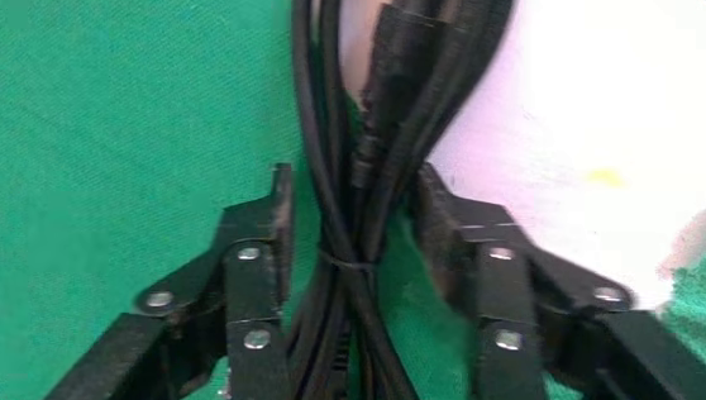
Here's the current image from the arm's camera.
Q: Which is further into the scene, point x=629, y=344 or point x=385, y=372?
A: point x=385, y=372
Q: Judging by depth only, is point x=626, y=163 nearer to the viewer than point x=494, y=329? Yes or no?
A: no
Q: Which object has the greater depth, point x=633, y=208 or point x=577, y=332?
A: point x=633, y=208
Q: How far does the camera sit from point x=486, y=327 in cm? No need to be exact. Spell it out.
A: ten centimetres
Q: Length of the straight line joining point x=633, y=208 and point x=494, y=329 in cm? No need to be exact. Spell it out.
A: seven centimetres
